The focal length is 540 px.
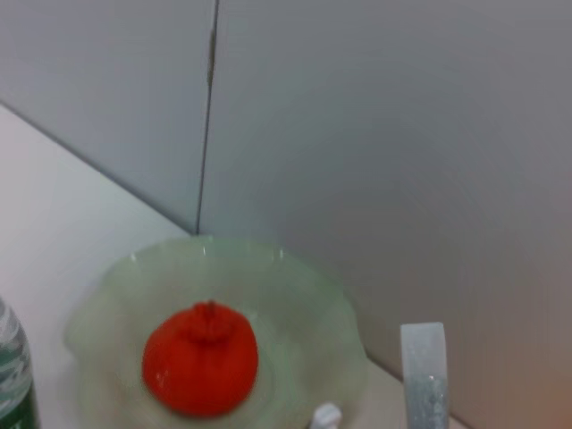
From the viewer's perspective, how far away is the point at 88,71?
559mm

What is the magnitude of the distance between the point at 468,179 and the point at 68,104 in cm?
45.3

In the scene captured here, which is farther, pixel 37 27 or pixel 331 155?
pixel 37 27

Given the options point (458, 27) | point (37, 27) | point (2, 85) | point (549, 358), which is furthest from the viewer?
point (2, 85)

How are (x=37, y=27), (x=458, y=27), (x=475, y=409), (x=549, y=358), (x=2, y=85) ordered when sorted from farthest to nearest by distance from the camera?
(x=2, y=85) → (x=37, y=27) → (x=475, y=409) → (x=549, y=358) → (x=458, y=27)

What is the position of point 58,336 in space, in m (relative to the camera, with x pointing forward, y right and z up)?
(0.440, -0.188, -0.097)

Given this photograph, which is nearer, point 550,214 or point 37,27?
point 550,214

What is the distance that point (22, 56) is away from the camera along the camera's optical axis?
0.620 metres

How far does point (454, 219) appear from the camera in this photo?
38.2 centimetres

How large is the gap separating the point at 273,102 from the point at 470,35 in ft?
0.539

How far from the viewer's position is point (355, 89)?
38.5cm

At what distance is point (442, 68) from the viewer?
341mm

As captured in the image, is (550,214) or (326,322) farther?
(326,322)

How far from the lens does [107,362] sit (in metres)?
0.396

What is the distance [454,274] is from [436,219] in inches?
1.78

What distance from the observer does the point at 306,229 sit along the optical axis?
1.555ft

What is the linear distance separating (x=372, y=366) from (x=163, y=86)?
1.039 feet

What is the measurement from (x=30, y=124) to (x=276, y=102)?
395 mm

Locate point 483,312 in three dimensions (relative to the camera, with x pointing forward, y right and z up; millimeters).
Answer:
(400, 140, -71)

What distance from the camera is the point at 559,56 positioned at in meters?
0.299

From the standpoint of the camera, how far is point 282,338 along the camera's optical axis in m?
0.469

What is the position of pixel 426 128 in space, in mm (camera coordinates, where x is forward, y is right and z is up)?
(365, 90, 59)

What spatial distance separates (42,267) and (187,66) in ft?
0.734
